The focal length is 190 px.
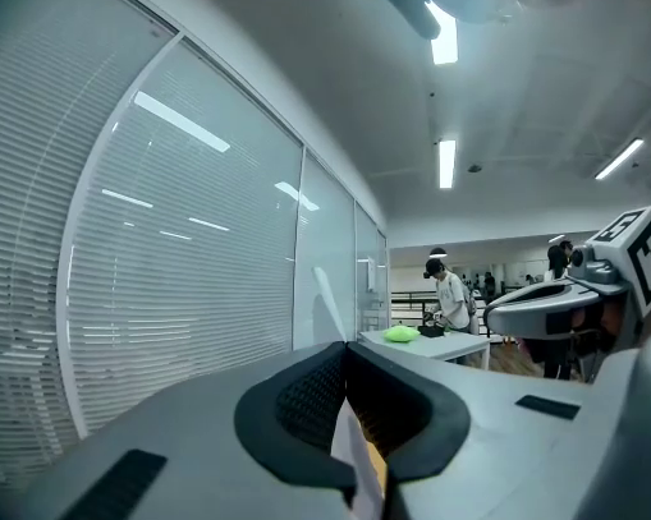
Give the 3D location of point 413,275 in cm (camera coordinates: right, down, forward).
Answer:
(190.0, 34.7, 390.6)

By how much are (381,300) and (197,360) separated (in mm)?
2173

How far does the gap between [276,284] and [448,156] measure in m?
2.273

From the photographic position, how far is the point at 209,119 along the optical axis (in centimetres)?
70.9

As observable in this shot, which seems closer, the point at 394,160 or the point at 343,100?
the point at 343,100

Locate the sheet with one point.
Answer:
(353, 450)

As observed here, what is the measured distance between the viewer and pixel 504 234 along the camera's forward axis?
7.724ft

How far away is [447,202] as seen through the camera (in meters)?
2.800

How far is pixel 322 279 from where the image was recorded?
55.83 inches

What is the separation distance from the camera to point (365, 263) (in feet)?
6.935

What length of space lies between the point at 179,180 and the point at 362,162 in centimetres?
226.6

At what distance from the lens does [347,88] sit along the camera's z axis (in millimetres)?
1440

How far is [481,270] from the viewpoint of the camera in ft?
11.667

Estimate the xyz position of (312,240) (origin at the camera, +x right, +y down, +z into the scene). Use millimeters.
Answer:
(-92, -137, 1371)

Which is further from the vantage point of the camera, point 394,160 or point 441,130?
point 394,160

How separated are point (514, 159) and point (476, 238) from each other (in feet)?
4.467

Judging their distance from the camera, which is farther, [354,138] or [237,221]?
[354,138]

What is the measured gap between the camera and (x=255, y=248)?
952 millimetres
